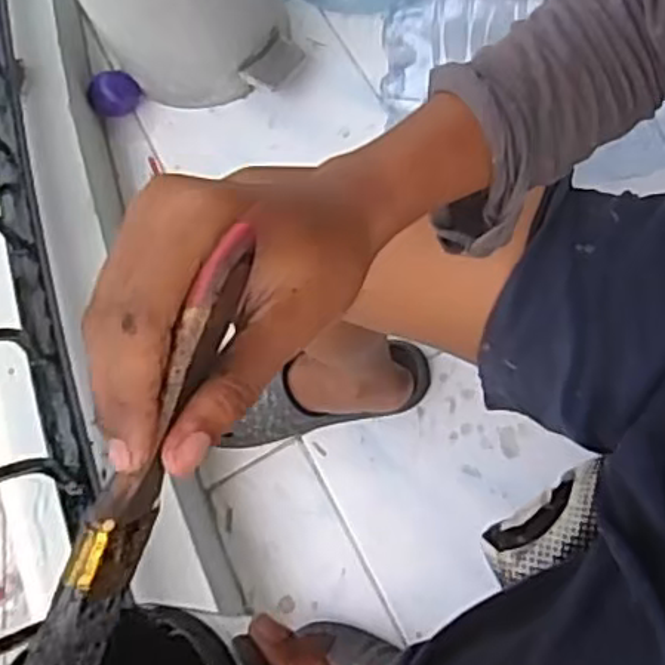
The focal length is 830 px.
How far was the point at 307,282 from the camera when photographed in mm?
316

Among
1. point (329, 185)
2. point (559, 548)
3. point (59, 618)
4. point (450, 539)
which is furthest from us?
point (450, 539)

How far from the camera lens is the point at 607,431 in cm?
53.3

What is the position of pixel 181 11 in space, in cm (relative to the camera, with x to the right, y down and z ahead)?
(-17.7, -38.8, 102.0)

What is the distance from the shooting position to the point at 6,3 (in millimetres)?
1160

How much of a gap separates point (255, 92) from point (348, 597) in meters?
0.67

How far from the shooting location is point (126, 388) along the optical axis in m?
0.28

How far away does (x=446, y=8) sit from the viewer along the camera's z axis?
922 millimetres

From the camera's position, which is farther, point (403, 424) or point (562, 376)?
point (403, 424)

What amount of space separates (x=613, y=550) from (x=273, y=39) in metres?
0.86

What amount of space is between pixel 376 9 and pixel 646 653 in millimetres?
986

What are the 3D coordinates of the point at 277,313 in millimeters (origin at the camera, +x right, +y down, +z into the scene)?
(-17, -8, 312)

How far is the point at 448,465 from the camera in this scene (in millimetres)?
974

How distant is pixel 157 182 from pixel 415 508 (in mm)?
716

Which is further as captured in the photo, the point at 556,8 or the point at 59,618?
the point at 556,8

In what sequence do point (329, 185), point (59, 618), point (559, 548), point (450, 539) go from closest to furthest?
1. point (59, 618)
2. point (329, 185)
3. point (559, 548)
4. point (450, 539)

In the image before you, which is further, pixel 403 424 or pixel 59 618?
pixel 403 424

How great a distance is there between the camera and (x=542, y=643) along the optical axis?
46.0 centimetres

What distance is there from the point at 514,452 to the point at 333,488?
0.680 ft

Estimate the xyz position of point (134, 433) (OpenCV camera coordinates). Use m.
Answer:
(-0.058, 0.029, 0.286)

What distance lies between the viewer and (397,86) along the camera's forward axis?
36.35 inches

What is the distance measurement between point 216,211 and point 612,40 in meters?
0.24

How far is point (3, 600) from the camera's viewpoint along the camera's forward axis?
209.6 cm
